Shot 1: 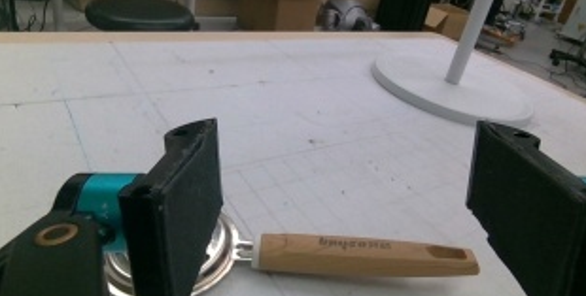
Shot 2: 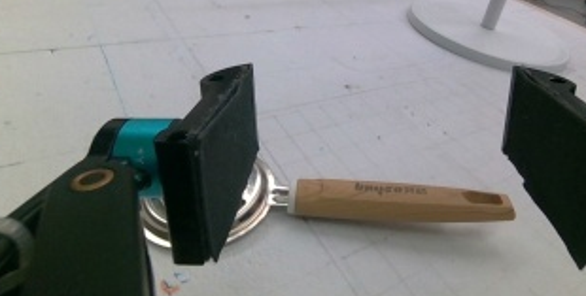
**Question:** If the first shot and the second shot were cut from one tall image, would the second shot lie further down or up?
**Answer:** down

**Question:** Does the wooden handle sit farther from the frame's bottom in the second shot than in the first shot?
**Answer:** yes

